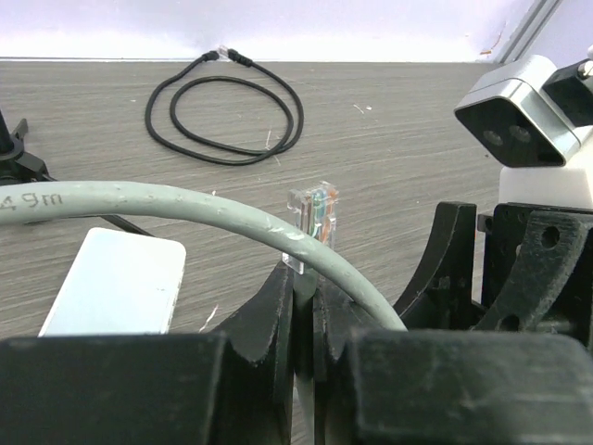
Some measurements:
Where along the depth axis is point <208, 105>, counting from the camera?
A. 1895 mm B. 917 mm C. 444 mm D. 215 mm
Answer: C. 444 mm
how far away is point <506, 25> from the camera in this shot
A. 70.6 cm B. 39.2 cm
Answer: A. 70.6 cm
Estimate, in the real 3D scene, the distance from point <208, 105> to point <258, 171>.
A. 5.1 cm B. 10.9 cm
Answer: B. 10.9 cm
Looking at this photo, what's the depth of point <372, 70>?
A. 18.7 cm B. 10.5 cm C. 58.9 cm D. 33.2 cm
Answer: C. 58.9 cm
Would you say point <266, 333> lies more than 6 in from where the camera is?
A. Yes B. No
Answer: B. No
